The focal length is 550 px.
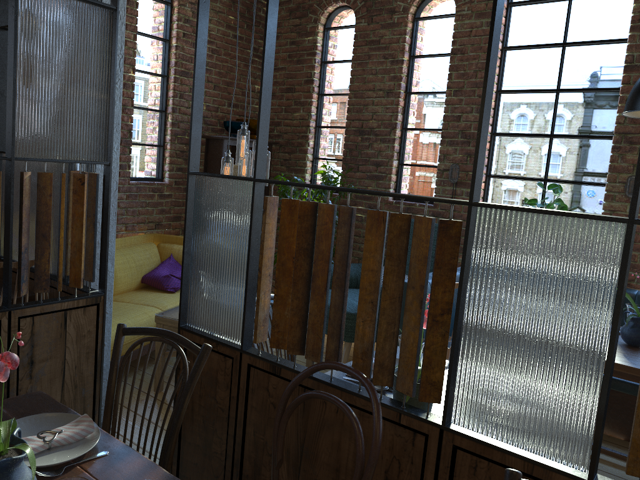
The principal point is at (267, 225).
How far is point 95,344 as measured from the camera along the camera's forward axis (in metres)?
2.52

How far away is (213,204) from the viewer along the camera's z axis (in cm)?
202

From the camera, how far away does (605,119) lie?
4.01m

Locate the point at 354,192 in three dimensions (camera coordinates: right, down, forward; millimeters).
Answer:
(251, -98, 1600)

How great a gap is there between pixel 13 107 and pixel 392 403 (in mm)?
1707

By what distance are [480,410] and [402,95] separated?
3774 mm

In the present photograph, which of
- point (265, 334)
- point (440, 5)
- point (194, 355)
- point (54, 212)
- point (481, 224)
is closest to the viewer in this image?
point (481, 224)

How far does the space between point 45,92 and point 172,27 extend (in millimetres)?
2937

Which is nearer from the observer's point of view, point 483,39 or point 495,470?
point 495,470

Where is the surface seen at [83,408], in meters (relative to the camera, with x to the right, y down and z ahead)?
(-0.84, 0.83, 2.51)

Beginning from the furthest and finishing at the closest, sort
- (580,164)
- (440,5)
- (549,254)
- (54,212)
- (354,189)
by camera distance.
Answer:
1. (440,5)
2. (580,164)
3. (54,212)
4. (354,189)
5. (549,254)

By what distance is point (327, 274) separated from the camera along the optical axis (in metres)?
1.69

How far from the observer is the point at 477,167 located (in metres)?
1.38

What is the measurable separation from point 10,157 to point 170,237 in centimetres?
281

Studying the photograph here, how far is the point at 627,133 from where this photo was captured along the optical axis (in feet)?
12.1

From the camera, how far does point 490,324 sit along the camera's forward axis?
4.58 ft

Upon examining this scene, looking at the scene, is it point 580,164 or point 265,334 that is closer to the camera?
point 265,334

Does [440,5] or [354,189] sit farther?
[440,5]

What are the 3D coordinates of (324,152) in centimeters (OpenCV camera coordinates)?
(56, -72, 542)

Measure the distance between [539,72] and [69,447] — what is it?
4277 millimetres

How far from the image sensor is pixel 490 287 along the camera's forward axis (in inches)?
54.8

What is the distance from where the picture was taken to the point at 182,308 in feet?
6.95

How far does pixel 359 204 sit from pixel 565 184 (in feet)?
5.46
